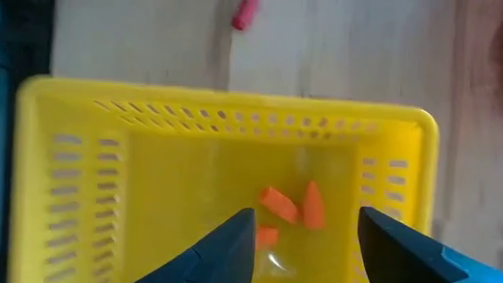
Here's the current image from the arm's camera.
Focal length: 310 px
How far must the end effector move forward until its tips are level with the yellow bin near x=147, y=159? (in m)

0.061 m

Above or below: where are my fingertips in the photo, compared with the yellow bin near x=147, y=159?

Below

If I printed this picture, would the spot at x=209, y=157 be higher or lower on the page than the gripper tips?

Higher

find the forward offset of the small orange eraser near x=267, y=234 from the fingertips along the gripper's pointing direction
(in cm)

4.6 cm

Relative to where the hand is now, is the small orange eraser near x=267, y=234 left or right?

Left

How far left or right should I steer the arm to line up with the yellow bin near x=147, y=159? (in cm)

Left 8.2 cm

